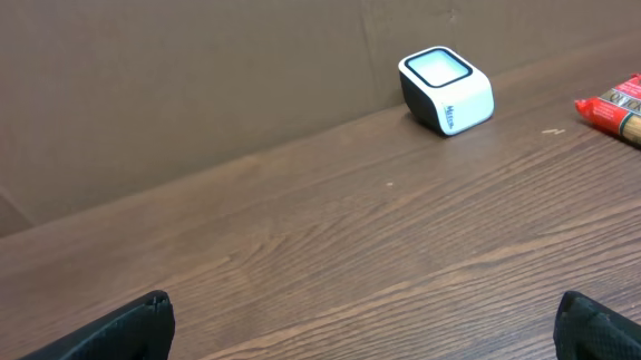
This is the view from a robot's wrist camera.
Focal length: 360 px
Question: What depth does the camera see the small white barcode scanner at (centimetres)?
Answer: The depth is 47.5 cm.

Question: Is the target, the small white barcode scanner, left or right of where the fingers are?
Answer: The small white barcode scanner? right.

